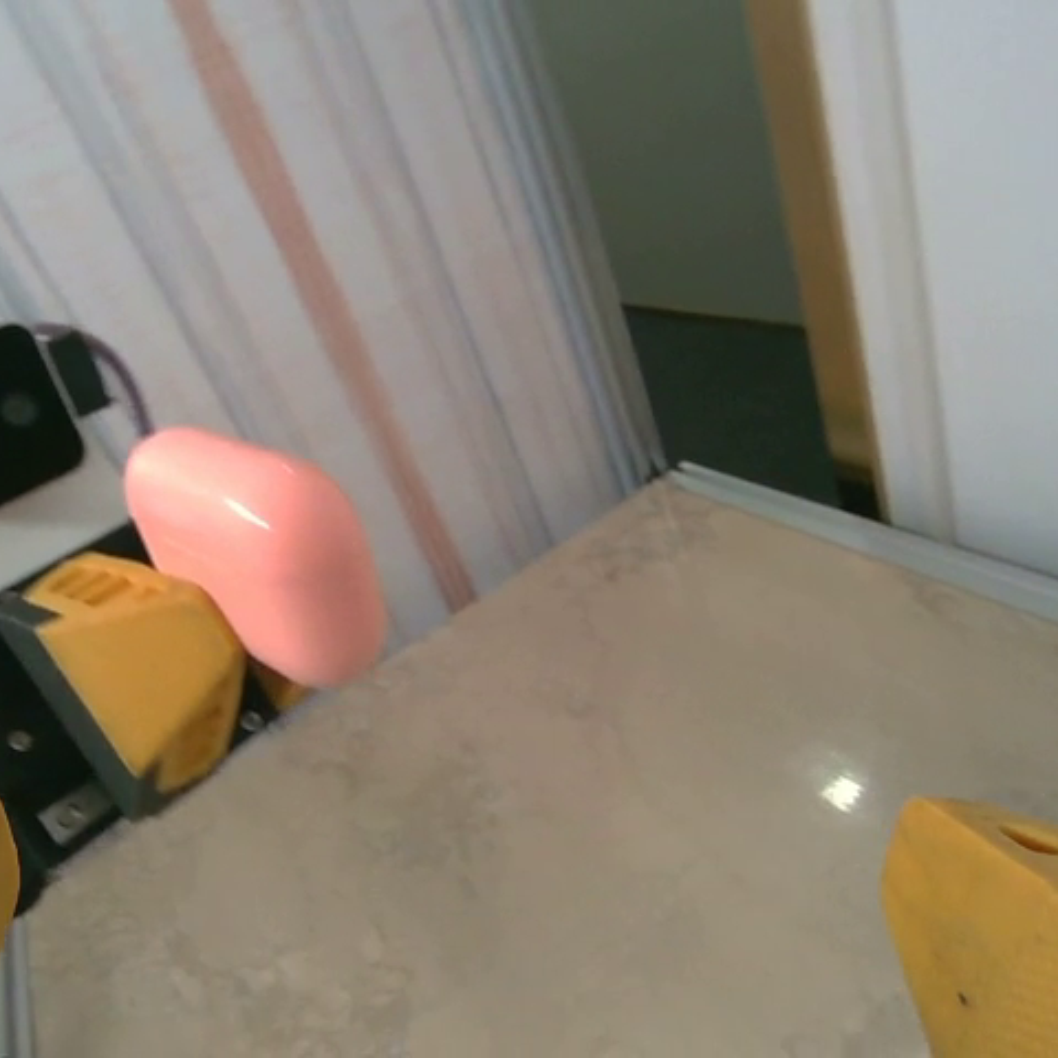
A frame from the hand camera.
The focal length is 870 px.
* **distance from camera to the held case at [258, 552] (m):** 0.140
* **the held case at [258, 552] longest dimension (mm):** 60
